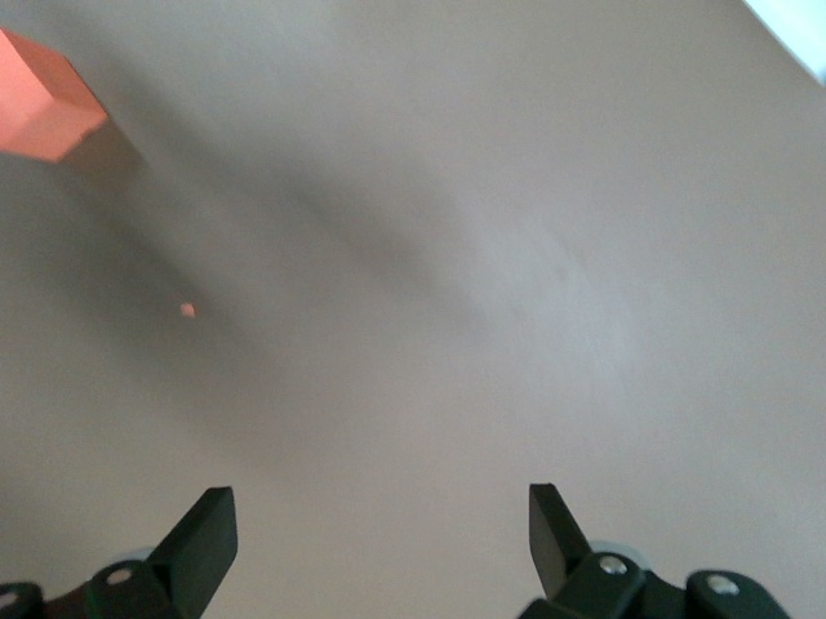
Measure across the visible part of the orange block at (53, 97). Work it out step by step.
True span ≈ 8.1 cm
Edge pixels: (53, 52), (53, 160)
Span in the image = 160 - 52 = 108 px
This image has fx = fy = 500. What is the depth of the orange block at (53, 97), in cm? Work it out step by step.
Depth = focal length × true span / span in the image = 500 × 8.1 / 108 = 37.5 cm
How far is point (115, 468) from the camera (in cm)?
46.2
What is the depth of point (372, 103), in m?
0.387
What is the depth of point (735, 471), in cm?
41.8
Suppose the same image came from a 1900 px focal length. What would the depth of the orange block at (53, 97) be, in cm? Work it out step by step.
Depth = focal length × true span / span in the image = 1900 × 8.1 / 108 = 142.5 cm
